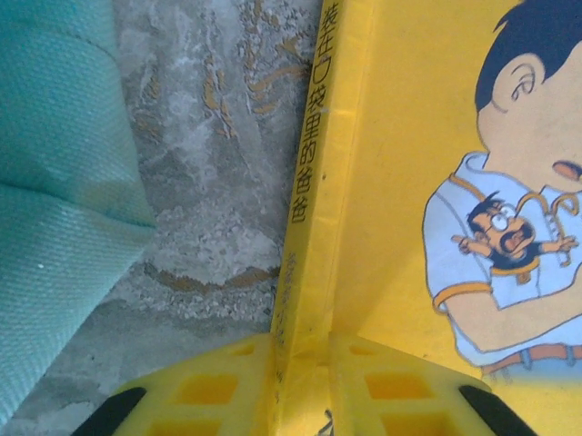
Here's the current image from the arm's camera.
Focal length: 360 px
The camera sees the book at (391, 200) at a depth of 11 cm.
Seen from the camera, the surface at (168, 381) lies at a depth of 7 cm.
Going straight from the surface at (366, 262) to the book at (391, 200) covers 2 cm.
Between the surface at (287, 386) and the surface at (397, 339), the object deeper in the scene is the surface at (397, 339).
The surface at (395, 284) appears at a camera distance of 12 cm.
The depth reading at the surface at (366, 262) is 11 cm.
